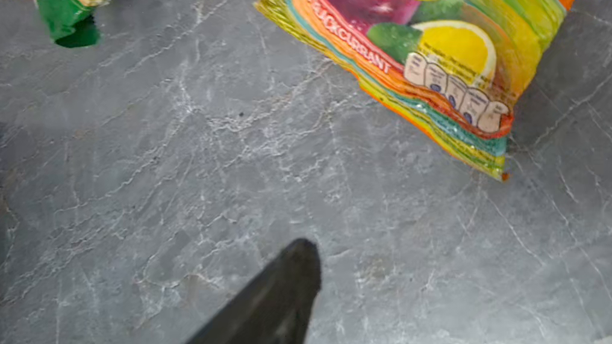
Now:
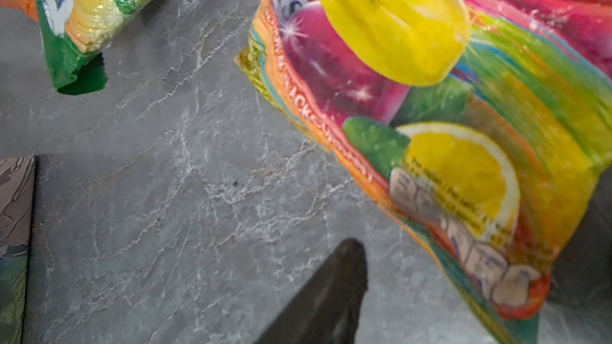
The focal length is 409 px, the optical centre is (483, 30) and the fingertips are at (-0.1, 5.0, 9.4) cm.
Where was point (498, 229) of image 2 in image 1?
[483, 79]
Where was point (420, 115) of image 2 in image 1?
[429, 17]
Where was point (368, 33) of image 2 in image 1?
out of view
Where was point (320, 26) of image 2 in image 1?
out of view
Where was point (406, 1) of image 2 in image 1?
out of view
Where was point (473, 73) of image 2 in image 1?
out of view
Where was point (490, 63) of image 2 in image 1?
out of view
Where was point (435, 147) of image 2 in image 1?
[440, 34]
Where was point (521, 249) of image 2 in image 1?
[497, 91]
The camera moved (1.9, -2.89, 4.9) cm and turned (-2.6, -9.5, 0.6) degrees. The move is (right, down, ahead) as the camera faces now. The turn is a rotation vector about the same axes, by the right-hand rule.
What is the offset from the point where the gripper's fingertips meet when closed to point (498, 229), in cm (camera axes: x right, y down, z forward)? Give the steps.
In image 1: (483, 79)
Lens distortion: small
Without the rotation = (483, 79) rotated by (2.6, 9.5, -0.6) degrees = (552, 60)
Parallax in y = 60 − 229 = -169 px
Pixels from centre = 60 − 30 = 30 px
Depth = (focal length × move down − pixels from centre × move ahead) / parallax = (409 × (-2.89) − 30 × 4.9) / (-169) = (-1182.01 − 147) / (-169) = -1329.01 / (-169) = 7.9 cm
Right of the camera ≈ 0.3 cm
Down from the camera ≈ 3.6 cm
From the fingertips = (right, down, depth) − fingertips = (0.3, 3.6, 7.9) − (-0.1, 5.0, 9.4) = (0.4, -1.4, -1.5) cm
If I closed now, would that point be between the fingertips? no
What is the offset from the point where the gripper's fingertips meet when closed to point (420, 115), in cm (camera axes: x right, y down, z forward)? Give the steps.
In image 1: (429, 17)
Lens distortion: small
Without the rotation = (429, 17) rotated by (2.6, 9.5, -0.6) degrees = (497, -1)
Parallax in y = -1 − 115 = -116 px
Pixels from centre = -1 − 30 = -31 px
Depth = (focal length × move down − pixels from centre × move ahead) / parallax = (409 × (-2.89) − (-31) × 4.9) / (-116) = (-1182.01 − (-151.9)) / (-116) = -1030.11 / (-116) = 8.9 cm
Right of the camera = (x − centre x) × depth / focal length = (420 − 483) × 8.9 / 409 = -1.4 cm
Down from the camera = (y − centre y) × depth / focal length = (115 − 30) × 8.9 / 409 = 1.8 cm
From the fingertips = (right, down, depth) − fingertips = (-1.4, 1.8, 8.9) − (-0.1, 5.0, 9.4) = (-1.3, -3.2, -0.5) cm
If I closed now, would that point be between the fingertips? no
